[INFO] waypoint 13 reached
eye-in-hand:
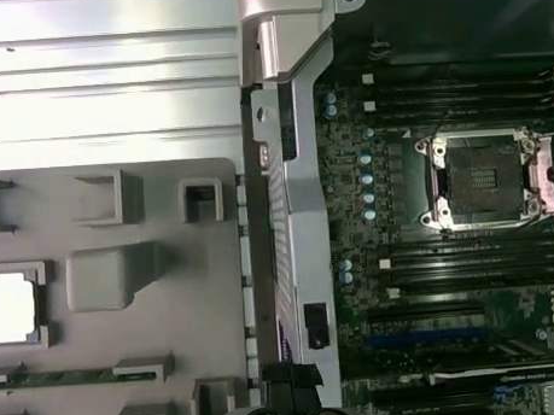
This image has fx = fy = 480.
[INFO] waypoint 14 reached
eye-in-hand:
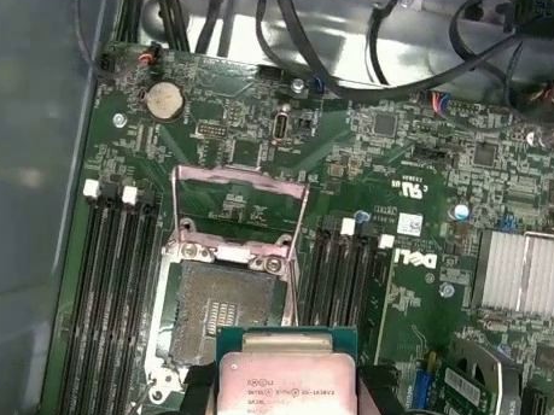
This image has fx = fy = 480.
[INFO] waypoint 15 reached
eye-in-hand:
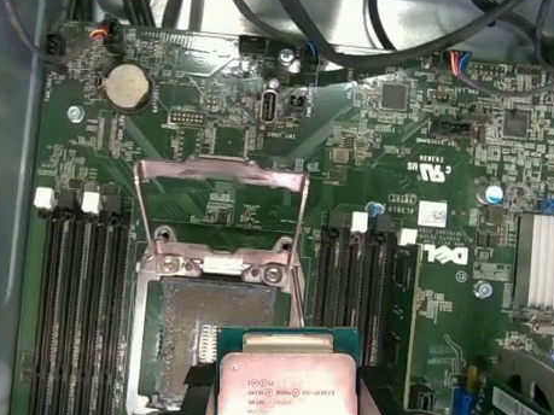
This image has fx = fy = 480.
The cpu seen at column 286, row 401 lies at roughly 14.5 cm from the camera.
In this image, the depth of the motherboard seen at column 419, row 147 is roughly 22.7 cm.
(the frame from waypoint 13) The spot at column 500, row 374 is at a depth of 29.5 cm.
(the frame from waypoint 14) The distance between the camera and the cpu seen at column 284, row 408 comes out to 14.4 cm.
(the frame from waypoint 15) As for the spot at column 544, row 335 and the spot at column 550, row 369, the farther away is the spot at column 544, row 335.
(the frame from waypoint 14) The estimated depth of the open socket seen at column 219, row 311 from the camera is 26.2 cm.
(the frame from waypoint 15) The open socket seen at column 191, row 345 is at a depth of 21.4 cm.
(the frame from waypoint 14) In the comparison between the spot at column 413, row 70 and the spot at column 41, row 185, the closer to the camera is the spot at column 41, row 185.
